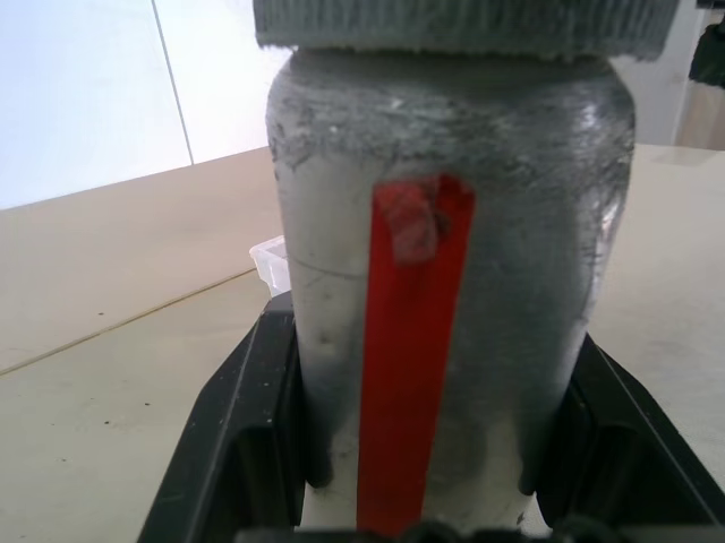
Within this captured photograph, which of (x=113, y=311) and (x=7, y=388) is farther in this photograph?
(x=113, y=311)

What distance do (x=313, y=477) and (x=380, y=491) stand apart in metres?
0.01

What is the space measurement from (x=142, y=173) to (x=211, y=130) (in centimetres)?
13.2

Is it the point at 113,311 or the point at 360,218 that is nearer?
the point at 360,218

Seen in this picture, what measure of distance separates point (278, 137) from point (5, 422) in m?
0.23

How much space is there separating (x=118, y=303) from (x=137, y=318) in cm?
2.8

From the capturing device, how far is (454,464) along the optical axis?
6.3 centimetres

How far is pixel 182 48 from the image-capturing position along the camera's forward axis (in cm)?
66.7

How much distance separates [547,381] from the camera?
0.06 m

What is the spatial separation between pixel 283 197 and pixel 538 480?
5.9cm

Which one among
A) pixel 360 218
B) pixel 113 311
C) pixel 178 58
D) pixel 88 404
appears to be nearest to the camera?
pixel 360 218

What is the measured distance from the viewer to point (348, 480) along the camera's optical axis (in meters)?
0.07

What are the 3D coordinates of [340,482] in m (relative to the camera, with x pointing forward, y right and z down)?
(0.069, -0.004, 0.033)

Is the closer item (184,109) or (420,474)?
(420,474)

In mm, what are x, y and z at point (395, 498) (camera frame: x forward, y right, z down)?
(65, 4, 33)

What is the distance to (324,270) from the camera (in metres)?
0.06

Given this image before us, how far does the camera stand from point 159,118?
0.67m

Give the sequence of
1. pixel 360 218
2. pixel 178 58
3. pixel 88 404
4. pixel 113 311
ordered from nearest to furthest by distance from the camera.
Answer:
pixel 360 218, pixel 88 404, pixel 113 311, pixel 178 58

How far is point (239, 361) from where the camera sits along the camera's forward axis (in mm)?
68

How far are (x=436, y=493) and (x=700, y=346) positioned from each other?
212 millimetres

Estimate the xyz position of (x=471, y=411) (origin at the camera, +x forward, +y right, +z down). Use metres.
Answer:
(0.059, 0.014, 0.019)

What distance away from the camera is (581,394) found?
2.49 inches

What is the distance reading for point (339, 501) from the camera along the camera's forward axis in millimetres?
71
